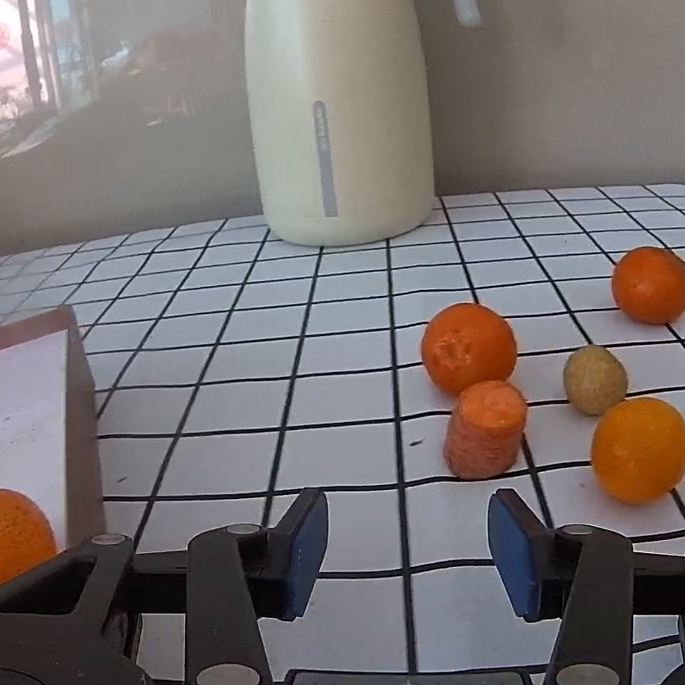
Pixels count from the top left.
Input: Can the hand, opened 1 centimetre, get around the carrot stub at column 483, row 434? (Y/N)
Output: N
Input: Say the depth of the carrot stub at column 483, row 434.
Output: 201 millimetres
